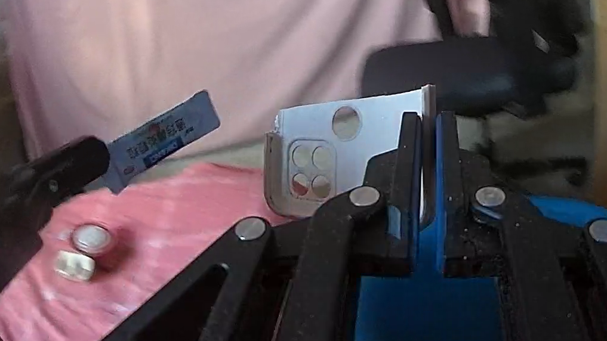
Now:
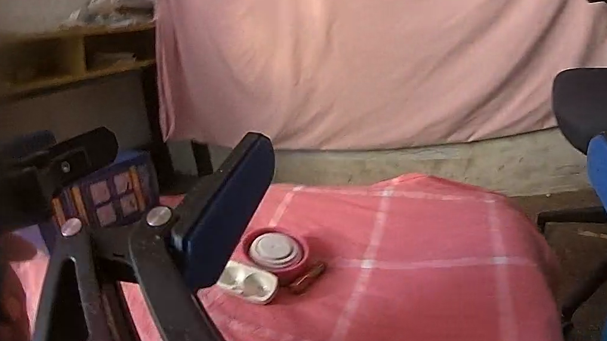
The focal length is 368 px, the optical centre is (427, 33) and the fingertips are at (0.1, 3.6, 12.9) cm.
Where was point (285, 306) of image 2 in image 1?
[99, 281]
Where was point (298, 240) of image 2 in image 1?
[109, 230]
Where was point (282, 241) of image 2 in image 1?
[98, 232]
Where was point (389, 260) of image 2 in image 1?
[173, 237]
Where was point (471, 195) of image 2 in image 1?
[245, 177]
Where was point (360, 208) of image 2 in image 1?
[156, 198]
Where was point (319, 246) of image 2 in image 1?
[124, 233]
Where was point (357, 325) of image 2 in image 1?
[143, 289]
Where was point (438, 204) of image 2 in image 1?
[216, 187]
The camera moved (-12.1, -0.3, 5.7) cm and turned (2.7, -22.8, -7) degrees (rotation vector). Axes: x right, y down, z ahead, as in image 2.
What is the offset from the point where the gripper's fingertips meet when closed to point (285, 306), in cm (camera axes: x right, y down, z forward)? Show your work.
Match in image 1: (99, 281)
Lens distortion: too large to triangulate
Depth by eye ≈ 19.1 cm
Right of the camera ≈ -10.0 cm
Down from the camera ≈ 19.3 cm
From the fingertips = (right, down, depth) − fingertips = (-10.0, 19.3, 19.1) − (0.1, 3.6, 12.9) = (-10.1, 15.7, 6.2) cm
Would the fingertips close on that exact spot? no
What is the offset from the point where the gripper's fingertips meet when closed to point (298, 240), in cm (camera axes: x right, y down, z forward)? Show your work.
Match in image 1: (109, 230)
Lens distortion: too large to triangulate
Depth by eye ≈ 26.3 cm
Right of the camera ≈ -11.0 cm
Down from the camera ≈ 17.7 cm
From the fingertips = (right, down, depth) − fingertips = (-11.0, 17.7, 26.3) − (0.1, 3.6, 12.9) = (-11.1, 14.1, 13.4) cm
Would the fingertips close on that exact spot? no
